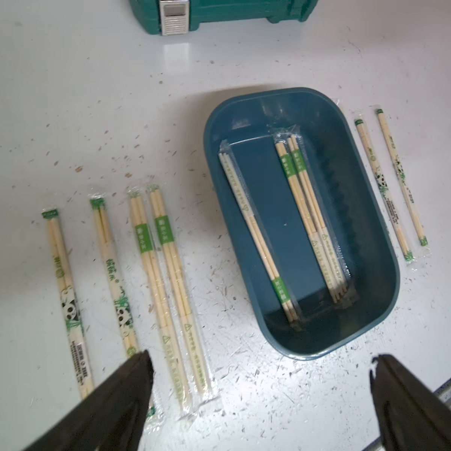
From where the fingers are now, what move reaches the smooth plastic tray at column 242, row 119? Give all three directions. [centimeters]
Left: 2.3 cm; up: 5.9 cm; forward: 23.4 cm.
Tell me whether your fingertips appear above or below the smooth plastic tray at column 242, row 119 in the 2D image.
Below.
